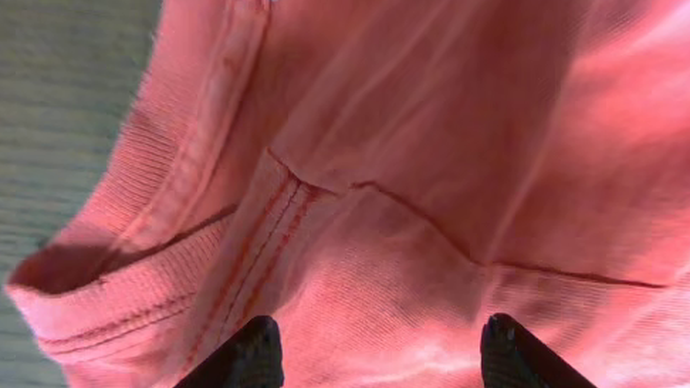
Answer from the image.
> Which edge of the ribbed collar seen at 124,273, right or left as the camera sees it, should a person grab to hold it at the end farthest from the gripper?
left
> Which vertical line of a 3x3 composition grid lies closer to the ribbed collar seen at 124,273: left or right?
left
